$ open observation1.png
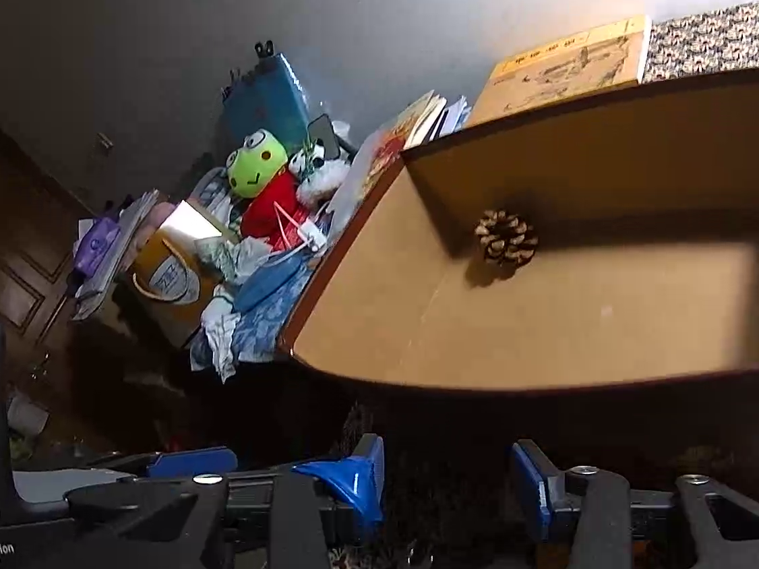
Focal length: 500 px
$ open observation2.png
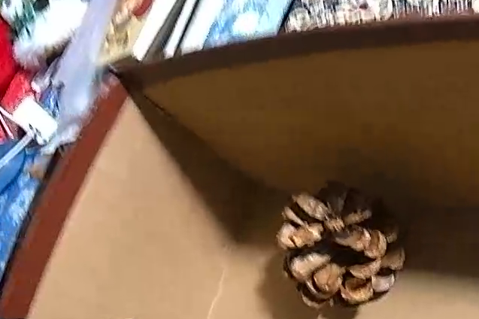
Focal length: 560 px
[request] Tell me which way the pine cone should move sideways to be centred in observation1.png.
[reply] left
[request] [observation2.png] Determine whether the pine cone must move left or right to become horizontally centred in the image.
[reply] left
